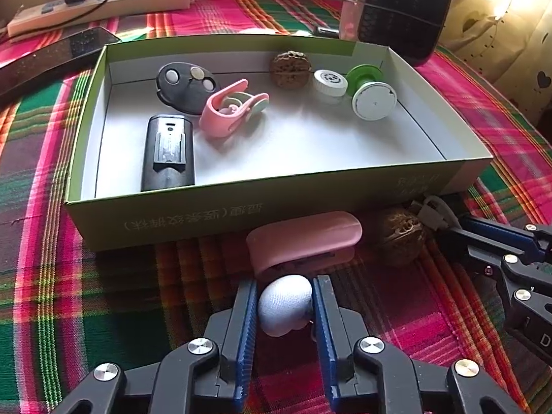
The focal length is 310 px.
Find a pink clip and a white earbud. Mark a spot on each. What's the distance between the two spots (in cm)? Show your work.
Pink clip: pixel (304, 239), depth ≈ 12.6 cm
White earbud: pixel (284, 304), depth ≈ 10.8 cm
Difference in the image plane ≈ 2.3 cm
Depth difference = 12.6 - 10.8 = 1.8 cm
Total distance = √(difference in the image plane² + depth difference²) = √(2.3² + 1.8²) = 2.9 cm
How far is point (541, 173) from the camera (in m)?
0.262
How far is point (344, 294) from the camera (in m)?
0.139
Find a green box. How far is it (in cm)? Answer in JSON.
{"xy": [273, 206], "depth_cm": 13.7}
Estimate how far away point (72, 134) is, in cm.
16.8
